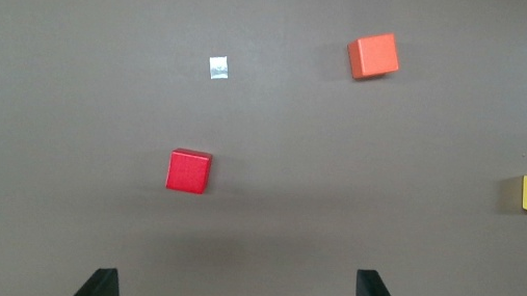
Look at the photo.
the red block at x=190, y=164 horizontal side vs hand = Left
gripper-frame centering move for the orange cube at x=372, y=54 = 15.1 centimeters right, then 12.5 centimeters up
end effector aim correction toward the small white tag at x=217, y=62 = 5.5 centimeters left, then 11.6 centimeters up
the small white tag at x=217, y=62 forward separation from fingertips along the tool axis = 41.0 centimeters
